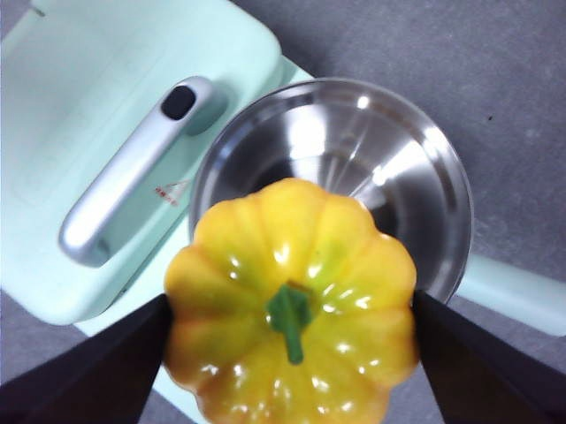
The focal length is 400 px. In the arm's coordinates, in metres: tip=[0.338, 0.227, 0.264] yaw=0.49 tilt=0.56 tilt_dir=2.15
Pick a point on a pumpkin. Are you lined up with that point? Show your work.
Pumpkin: at (292, 305)
Spot straight below the gripper: (293, 306)
Error right in the image ≈ 0.001 m
Error up in the image ≈ 0.002 m
Image right, in the arm's axes = (cos(yaw), sin(yaw)) = (cos(0.49), sin(0.49)) = (0.882, 0.471)
Image up, in the arm's axes = (-sin(yaw), cos(yaw)) = (-0.471, 0.882)
Move = error right × image right + error up × image up = 0.001 × (0.882, 0.471) + 0.002 × (-0.471, 0.882) = (0.000, 0.002) m
Target = tip + move = (0.338, 0.227) + (0.000, 0.002) = (0.338, 0.229) m
Length of the move = √(0.000² + 0.002²) = 0.002 m
Lined up (within 0.02 m)? 0.002 < 0.02, so yes
